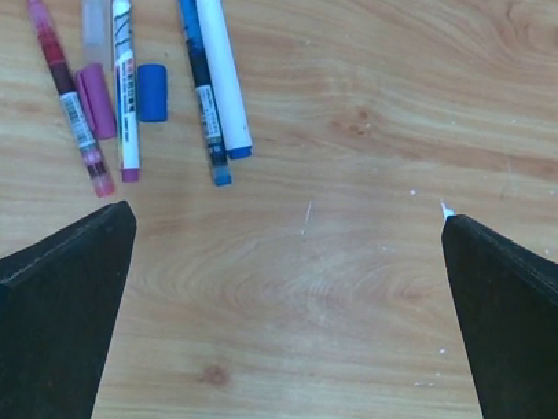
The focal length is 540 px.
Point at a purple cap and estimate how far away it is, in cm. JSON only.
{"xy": [92, 89], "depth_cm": 28.9}
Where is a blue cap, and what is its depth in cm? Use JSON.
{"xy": [150, 73], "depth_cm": 29.4}
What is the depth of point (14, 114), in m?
0.29
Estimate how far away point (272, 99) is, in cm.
32.3
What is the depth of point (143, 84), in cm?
29.4
